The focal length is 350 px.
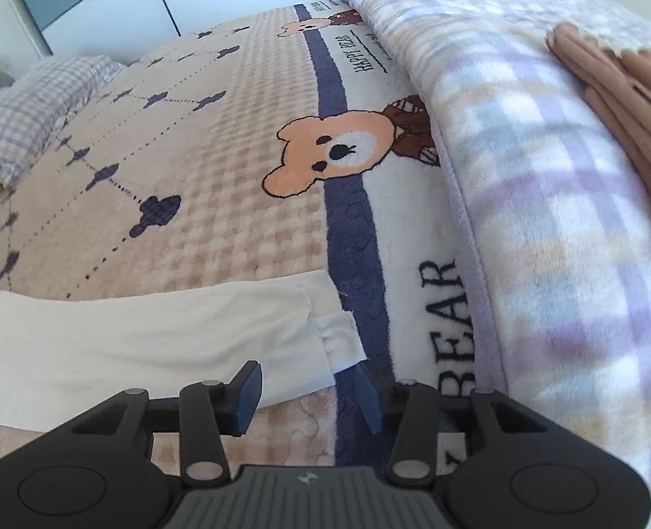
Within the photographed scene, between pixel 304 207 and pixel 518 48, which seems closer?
pixel 518 48

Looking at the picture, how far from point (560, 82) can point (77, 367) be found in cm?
39.8

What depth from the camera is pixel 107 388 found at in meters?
0.205

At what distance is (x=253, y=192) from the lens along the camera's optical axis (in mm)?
309

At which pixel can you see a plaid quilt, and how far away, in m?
(548, 200), 0.121 m

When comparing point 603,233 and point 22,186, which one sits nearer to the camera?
point 603,233

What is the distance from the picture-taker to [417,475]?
0.053 meters

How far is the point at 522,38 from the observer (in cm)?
18.7

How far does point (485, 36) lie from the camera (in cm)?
19.1

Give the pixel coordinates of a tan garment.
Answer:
(633, 101)

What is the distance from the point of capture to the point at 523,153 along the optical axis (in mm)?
136

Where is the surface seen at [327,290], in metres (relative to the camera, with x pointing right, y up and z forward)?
(0.001, -0.016, 0.222)

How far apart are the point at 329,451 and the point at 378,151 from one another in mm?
239

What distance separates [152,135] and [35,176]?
1.444 ft

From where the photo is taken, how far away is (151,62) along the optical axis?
944 millimetres

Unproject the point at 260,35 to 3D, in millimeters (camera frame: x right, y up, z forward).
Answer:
(-153, 578, 732)

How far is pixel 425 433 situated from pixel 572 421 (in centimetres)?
6.0

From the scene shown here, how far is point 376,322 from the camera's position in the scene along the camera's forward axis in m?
0.200

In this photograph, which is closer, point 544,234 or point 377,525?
point 377,525
